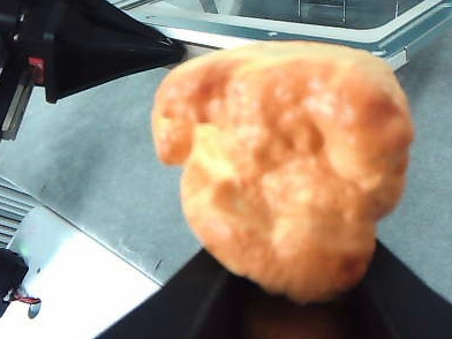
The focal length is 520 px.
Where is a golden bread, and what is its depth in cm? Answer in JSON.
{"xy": [288, 164], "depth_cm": 8.1}
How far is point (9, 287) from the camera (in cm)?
52.9
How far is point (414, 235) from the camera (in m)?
0.337
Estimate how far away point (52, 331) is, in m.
0.489
